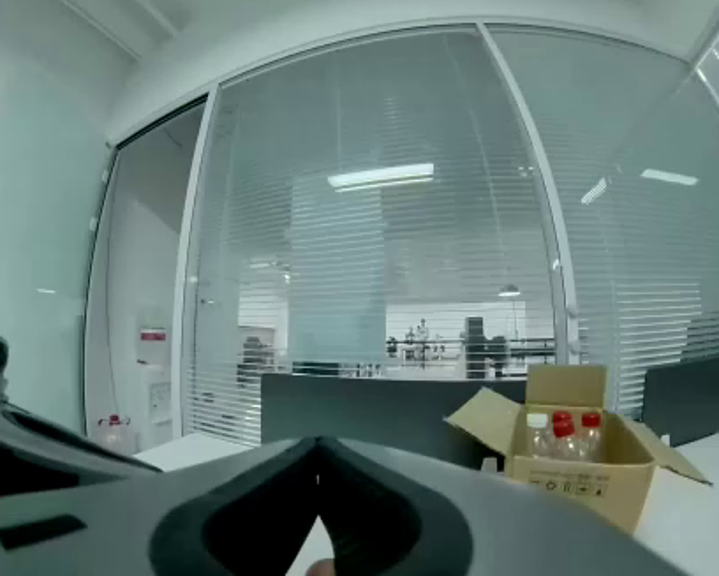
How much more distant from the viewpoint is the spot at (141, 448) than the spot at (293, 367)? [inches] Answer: 21.4 in
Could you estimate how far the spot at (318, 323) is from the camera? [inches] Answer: 31.8 in
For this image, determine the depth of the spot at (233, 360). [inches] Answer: 32.8 in
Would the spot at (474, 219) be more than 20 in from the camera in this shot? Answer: yep
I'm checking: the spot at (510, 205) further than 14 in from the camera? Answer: yep
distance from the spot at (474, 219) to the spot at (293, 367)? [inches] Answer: 28.0 in
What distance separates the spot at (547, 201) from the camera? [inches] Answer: 27.8 in
